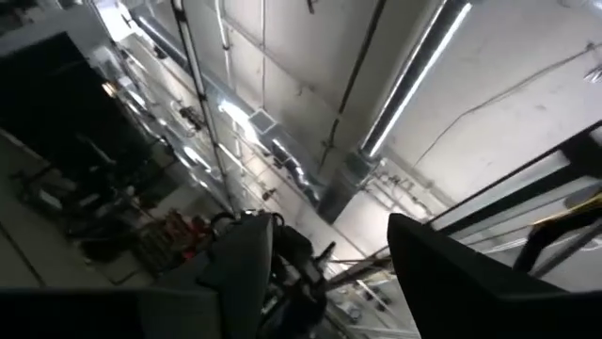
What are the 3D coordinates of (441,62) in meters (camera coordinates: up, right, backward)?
(0.600, 0.752, -1.650)

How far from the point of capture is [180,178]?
4456 millimetres

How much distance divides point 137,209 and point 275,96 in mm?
2521

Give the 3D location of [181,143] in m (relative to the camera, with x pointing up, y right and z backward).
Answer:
(0.438, -1.842, -4.566)

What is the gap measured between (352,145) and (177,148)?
9.898ft

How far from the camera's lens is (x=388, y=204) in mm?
2728

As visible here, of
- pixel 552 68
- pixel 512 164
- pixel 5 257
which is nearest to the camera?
pixel 552 68

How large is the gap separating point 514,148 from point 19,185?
4.688 metres

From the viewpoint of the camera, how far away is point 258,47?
8.506 feet

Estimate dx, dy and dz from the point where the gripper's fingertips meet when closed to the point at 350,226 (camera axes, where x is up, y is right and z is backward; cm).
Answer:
(-57.9, 51.1, -328.9)

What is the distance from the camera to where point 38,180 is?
3268mm

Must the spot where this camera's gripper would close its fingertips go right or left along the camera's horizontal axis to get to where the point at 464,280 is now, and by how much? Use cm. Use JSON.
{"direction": "right", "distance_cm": 2.3}

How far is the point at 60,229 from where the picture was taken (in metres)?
3.524

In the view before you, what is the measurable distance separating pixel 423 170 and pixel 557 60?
1064 millimetres

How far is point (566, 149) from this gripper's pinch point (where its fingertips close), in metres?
0.932

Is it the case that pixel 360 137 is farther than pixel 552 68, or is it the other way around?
pixel 360 137

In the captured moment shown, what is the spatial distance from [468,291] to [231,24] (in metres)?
2.967

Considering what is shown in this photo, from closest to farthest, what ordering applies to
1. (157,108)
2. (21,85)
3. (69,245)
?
(21,85), (69,245), (157,108)

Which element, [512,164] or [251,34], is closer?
[512,164]

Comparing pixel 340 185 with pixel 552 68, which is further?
pixel 340 185

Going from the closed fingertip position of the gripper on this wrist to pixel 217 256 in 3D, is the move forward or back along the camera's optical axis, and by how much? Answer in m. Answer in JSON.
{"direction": "back", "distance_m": 0.038}

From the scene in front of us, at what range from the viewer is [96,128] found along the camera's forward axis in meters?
3.108

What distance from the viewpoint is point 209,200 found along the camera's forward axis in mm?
4701

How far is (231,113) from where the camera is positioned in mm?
3426

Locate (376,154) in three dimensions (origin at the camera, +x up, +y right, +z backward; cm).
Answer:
(13.9, 56.9, -237.3)

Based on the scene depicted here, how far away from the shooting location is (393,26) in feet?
5.516

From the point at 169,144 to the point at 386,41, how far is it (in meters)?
3.545
